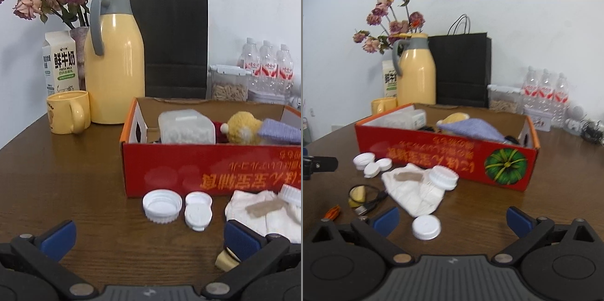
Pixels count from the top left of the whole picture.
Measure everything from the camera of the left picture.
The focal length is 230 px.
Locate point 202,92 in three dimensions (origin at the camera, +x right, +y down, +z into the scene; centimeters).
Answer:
(14.4, -16.1, 61.7)

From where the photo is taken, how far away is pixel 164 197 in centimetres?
24.3

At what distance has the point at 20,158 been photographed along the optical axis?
37.3cm

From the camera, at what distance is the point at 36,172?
32.8 centimetres

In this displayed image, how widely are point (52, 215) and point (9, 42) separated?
738mm

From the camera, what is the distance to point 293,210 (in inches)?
8.49

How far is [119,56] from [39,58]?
404 mm

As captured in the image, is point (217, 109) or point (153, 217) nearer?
point (153, 217)

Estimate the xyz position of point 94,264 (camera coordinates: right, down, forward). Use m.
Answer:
(-0.049, 0.100, 0.182)

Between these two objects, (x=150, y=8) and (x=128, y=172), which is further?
(x=150, y=8)

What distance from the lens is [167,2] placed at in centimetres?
52.8

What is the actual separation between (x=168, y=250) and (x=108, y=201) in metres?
0.100

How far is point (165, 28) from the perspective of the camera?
0.559 meters

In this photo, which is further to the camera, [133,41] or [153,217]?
[133,41]

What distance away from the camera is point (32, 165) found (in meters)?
0.349

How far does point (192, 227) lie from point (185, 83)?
0.472m

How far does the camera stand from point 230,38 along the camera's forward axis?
2.134 ft
